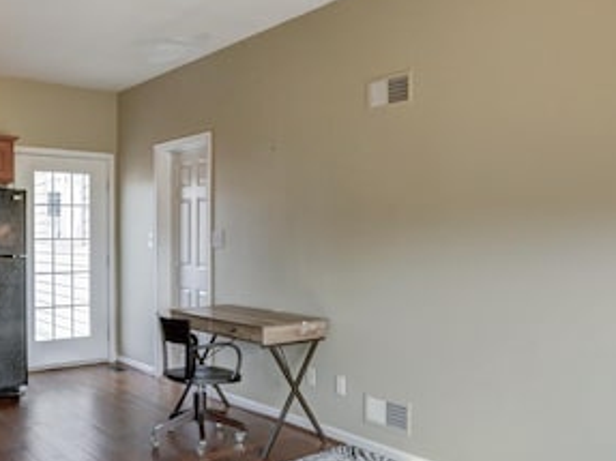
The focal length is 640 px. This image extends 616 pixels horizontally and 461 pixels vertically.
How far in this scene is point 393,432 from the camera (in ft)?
12.1

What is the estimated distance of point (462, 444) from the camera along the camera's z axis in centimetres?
335

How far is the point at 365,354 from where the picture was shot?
12.6 feet

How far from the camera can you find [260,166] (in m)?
4.59

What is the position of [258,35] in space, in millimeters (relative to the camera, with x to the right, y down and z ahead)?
(-369, -1407, 4612)

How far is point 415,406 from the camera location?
3.57 meters

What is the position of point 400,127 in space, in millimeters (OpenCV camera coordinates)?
(508, -580, 3656)

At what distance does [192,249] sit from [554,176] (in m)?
3.27

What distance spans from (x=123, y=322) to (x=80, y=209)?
3.89 ft

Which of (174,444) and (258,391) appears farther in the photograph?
(258,391)

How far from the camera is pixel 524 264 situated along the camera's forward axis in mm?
3093

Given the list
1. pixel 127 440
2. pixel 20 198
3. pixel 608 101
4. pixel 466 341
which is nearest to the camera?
pixel 608 101

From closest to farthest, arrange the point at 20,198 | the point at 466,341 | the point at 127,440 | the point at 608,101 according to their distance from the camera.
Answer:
the point at 608,101
the point at 466,341
the point at 127,440
the point at 20,198

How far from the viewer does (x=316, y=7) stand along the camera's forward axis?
413 centimetres

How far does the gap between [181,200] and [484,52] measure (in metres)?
3.16

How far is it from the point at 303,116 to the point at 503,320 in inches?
73.9

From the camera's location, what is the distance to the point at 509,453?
316cm

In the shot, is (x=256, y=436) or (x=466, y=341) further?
(x=256, y=436)

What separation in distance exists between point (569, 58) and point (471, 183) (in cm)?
73

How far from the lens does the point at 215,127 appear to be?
5008 mm

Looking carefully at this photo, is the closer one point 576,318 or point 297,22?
point 576,318

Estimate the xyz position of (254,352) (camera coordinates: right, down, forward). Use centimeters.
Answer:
(-41, 90, 467)

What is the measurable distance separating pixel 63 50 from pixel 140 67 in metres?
0.71
